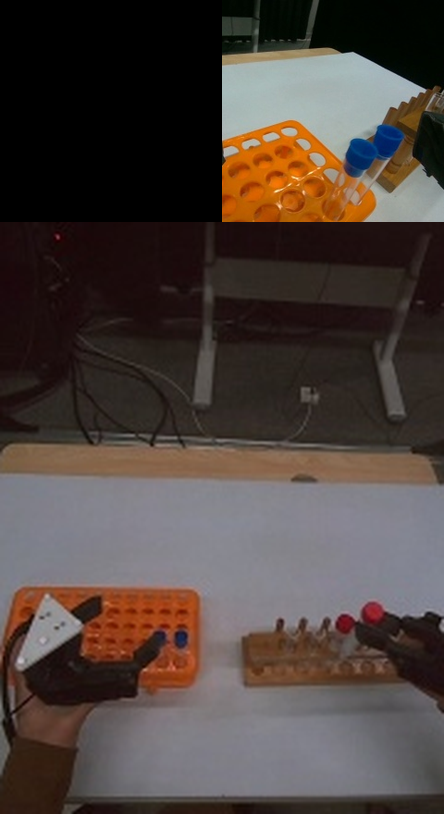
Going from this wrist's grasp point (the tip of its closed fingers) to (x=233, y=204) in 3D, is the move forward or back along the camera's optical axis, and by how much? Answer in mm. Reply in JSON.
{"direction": "forward", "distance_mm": 21}

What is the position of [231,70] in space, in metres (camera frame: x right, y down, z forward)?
(-0.203, -0.081, 0.375)

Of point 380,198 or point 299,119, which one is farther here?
point 299,119

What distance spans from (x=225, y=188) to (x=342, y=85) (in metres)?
0.353

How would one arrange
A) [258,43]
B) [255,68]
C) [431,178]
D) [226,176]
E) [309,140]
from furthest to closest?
1. [258,43]
2. [255,68]
3. [431,178]
4. [309,140]
5. [226,176]

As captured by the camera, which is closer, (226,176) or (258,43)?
(226,176)

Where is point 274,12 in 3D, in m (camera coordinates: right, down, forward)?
(-0.649, -1.094, 2.136)

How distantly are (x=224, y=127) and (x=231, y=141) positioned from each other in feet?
0.297

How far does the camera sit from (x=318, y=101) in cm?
37.2

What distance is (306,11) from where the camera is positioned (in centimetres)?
244.2

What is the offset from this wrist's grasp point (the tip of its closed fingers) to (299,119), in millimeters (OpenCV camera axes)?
(-44, 7, 197)

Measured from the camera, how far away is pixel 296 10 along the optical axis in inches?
91.67

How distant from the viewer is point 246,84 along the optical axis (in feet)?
1.144

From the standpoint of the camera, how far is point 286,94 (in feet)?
1.180

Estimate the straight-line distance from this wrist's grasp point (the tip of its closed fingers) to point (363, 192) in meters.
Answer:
0.078

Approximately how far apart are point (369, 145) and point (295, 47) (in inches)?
95.23

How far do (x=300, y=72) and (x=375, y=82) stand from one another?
7.57 inches

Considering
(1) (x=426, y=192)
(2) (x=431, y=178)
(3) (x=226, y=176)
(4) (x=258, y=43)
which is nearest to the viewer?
(3) (x=226, y=176)

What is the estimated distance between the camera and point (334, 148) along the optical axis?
0.282 meters

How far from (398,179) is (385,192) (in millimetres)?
22

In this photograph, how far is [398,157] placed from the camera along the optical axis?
24.4 centimetres

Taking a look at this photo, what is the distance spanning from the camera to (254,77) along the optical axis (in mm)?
378

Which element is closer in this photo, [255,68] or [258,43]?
[255,68]

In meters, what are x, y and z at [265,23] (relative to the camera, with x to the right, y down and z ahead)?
(-0.753, -0.975, 2.129)

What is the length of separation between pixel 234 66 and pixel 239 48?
1.817 metres

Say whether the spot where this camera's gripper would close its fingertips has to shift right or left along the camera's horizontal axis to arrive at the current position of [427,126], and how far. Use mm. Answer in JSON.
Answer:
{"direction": "right", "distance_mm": 46}

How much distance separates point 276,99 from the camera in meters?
0.337
